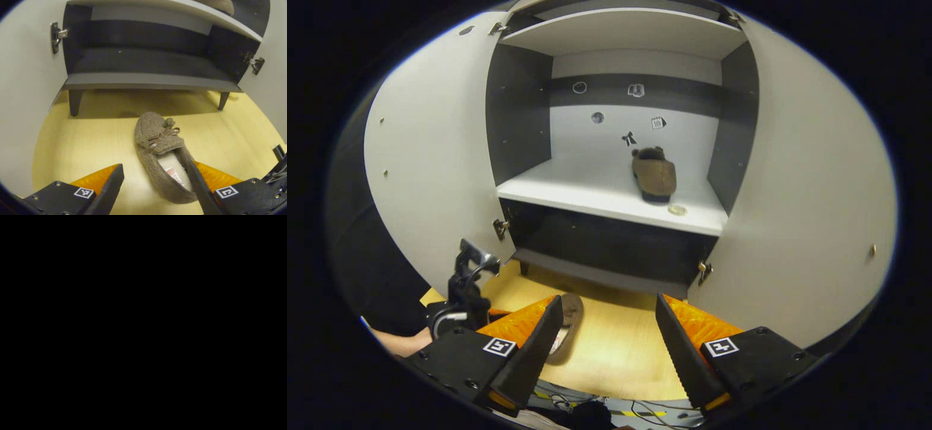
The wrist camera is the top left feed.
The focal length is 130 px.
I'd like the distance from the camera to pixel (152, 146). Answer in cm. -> 21
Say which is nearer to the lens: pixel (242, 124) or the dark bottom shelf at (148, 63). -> dark bottom shelf at (148, 63)
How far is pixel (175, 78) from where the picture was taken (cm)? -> 25
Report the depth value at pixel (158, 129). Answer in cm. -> 24
